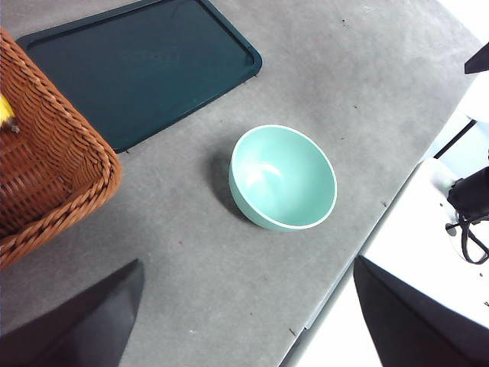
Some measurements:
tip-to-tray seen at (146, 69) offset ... Left 12cm / up 5cm / forward 33cm.
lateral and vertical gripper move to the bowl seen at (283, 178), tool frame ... Right 4cm / down 7cm.
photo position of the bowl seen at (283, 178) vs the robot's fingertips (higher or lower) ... Higher.
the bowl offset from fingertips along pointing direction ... 29cm.
